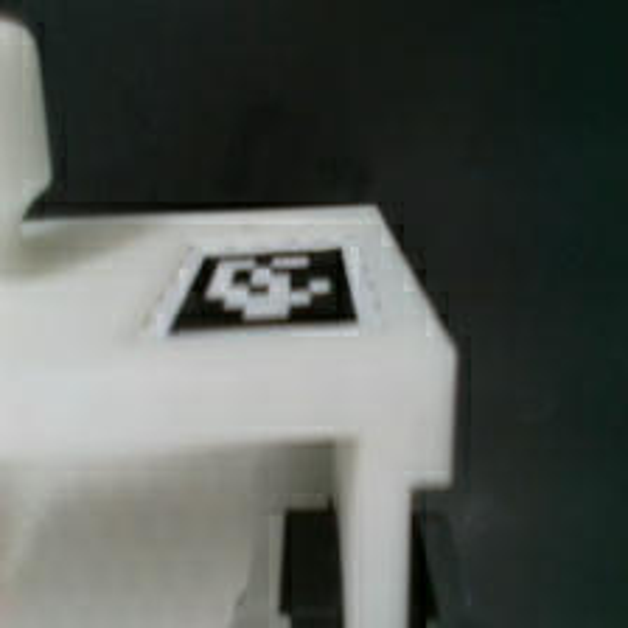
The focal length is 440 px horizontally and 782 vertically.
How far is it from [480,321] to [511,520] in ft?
0.142

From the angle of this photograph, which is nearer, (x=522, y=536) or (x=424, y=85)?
(x=424, y=85)

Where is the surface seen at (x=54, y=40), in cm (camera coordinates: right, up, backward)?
(-7.1, 4.1, -12.0)

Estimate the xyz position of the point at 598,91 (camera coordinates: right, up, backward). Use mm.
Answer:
(80, 35, -127)

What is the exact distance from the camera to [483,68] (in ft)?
0.410

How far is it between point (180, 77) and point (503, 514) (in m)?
0.129

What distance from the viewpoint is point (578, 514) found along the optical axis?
0.152m

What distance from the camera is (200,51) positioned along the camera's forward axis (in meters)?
0.122

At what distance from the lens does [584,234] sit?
13.4 centimetres

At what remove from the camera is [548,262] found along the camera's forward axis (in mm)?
135

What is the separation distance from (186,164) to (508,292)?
0.099 m

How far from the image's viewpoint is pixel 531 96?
127 mm

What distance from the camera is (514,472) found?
0.485 ft

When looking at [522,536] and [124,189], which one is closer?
[124,189]

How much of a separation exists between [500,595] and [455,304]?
0.211 feet

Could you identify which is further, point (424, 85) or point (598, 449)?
point (598, 449)

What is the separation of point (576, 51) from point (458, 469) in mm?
79

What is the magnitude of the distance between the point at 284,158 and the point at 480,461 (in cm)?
8.5

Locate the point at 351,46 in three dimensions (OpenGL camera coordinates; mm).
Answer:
(9, 41, -123)

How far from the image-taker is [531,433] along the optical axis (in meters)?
0.146

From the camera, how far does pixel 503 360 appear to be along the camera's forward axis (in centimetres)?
14.1
